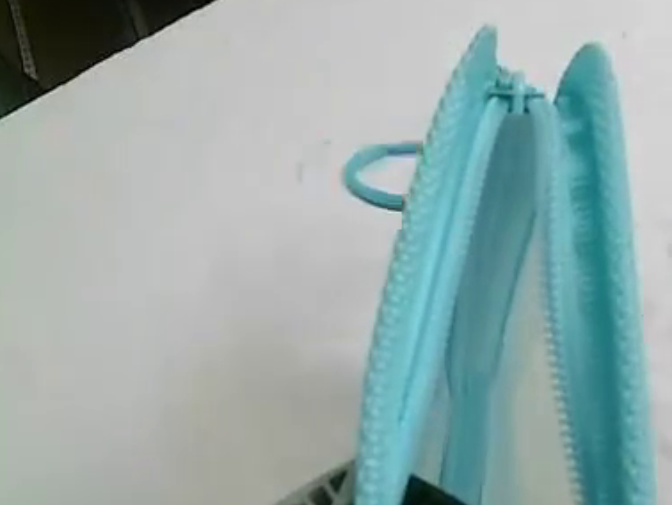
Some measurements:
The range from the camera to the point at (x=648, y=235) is 354 millimeters.
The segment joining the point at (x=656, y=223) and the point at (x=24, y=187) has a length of 361 millimeters.
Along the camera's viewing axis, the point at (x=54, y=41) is 1350 millimeters out.
